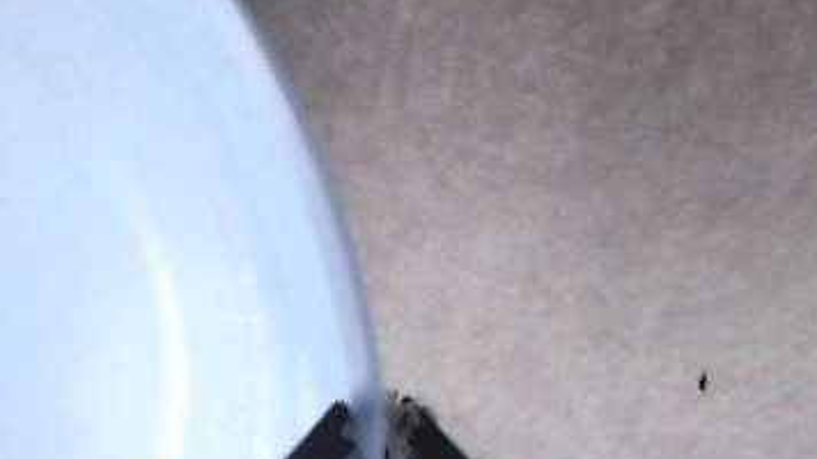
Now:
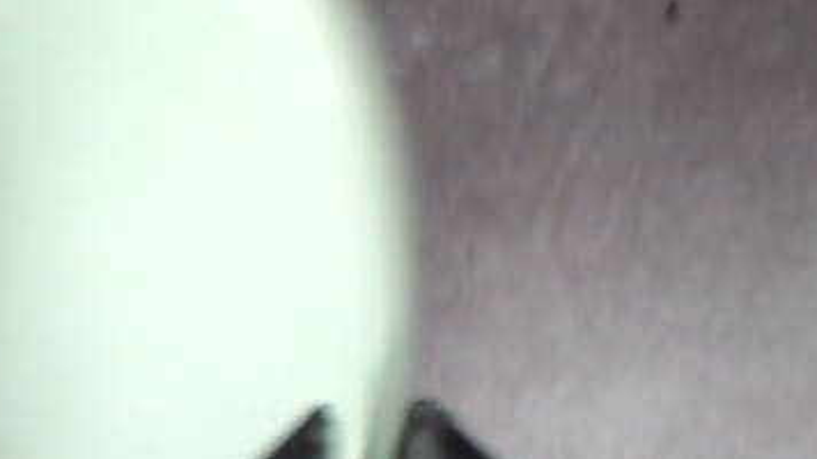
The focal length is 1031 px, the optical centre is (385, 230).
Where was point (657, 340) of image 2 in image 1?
[506, 186]
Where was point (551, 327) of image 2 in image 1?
[410, 189]
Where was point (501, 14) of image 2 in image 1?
out of view
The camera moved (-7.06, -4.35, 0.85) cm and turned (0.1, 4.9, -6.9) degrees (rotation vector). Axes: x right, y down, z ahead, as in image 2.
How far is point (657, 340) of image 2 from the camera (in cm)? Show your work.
In image 1: (506, 186)
Lens distortion: small
Without the rotation = (506, 186) rotated by (-0.1, -4.9, 6.9) degrees = (422, 198)
Parallax in x = 422 - 657 = -235 px
Pixels from centre = 422 - 385 = 37 px
Depth = (focal length * move right - pixels from centre * move ahead) / parallax = (1031 * (-7.06) - 37 * 0.85) / (-235) = (-7278.86 - 31.45) / (-235) = -7310.31 / (-235) = 31.1 cm
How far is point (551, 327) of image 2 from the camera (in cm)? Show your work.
In image 1: (410, 189)
Lens distortion: small
Without the rotation = (410, 189) rotated by (-0.1, -4.9, 6.9) degrees = (327, 189)
Parallax in x = 327 - 551 = -224 px
Pixels from centre = 327 - 385 = -58 px
Depth = (focal length * move right - pixels from centre * move ahead) / parallax = (1031 * (-7.06) - (-58) * 0.85) / (-224) = (-7278.86 - (-49.3)) / (-224) = -7229.56 / (-224) = 32.3 cm
